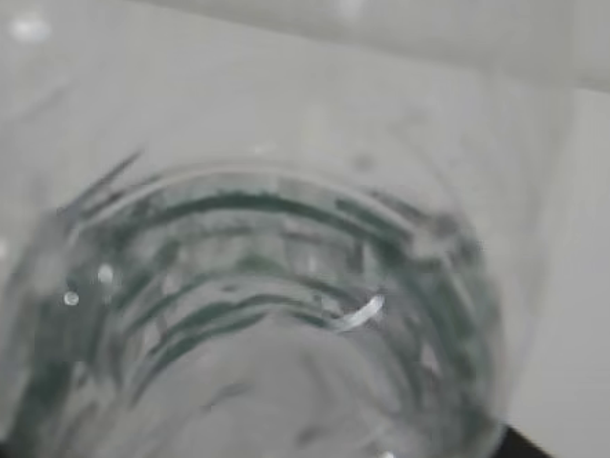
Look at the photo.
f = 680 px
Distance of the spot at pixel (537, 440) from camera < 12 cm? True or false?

false

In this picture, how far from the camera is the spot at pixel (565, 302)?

roughly 29.0 cm

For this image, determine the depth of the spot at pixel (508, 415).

roughly 24.2 cm

